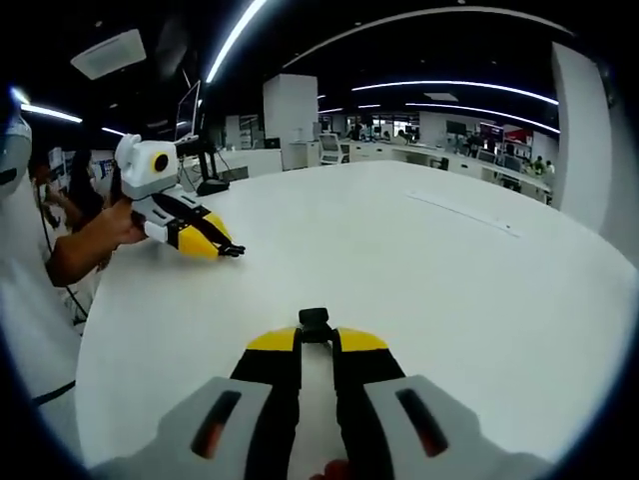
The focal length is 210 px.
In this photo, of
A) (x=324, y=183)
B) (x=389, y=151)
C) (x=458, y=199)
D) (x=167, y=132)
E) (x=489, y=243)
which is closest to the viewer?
(x=489, y=243)

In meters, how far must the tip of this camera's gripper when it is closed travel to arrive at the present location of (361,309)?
0.04

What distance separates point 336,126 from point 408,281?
6137mm

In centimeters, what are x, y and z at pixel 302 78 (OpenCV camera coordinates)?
(-40.3, -380.7, 387.1)

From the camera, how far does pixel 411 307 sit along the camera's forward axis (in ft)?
0.49

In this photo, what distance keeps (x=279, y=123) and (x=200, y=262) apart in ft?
15.75

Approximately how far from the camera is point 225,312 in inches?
6.03

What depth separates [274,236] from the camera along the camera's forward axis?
10.67 inches

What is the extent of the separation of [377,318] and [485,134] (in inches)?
215.68

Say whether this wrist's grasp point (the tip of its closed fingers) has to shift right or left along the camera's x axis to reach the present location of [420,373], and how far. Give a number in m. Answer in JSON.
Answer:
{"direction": "right", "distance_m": 0.052}

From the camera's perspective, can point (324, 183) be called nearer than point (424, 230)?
No

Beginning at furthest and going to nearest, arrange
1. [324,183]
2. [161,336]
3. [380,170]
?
[380,170] > [324,183] > [161,336]

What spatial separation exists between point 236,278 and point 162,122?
5.91 m

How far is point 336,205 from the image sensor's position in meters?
0.37

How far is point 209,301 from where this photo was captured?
0.16 metres

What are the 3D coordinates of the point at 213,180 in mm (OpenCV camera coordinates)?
(-306, -173, 536)

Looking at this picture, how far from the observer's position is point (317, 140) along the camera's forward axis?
145.49 inches

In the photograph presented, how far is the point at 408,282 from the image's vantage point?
177 mm

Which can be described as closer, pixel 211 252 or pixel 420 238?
pixel 211 252

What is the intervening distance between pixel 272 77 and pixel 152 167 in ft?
17.87

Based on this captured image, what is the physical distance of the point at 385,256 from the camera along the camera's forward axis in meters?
0.22

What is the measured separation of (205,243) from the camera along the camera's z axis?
7.75 inches

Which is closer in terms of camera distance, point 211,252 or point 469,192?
point 211,252

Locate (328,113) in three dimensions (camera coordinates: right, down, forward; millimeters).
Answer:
(283, -3649, 5275)

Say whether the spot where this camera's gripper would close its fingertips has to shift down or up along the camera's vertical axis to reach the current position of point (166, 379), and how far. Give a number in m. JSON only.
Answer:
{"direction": "down", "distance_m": 0.037}

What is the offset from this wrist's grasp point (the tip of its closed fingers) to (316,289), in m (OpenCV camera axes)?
(-0.014, -0.013, 0.051)

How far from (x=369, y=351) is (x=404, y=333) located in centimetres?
6.2
